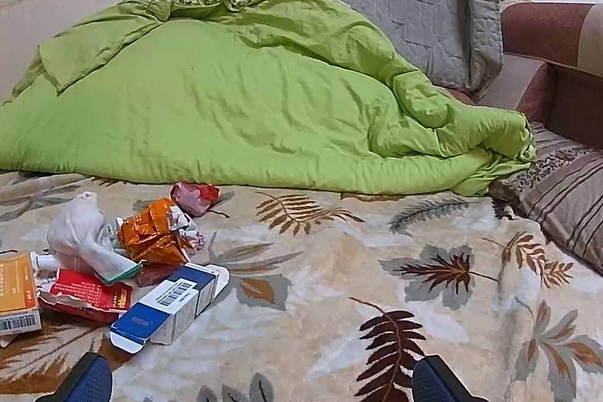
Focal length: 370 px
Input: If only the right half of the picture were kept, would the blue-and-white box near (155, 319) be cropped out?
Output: yes
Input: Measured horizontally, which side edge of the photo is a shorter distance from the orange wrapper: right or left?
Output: left
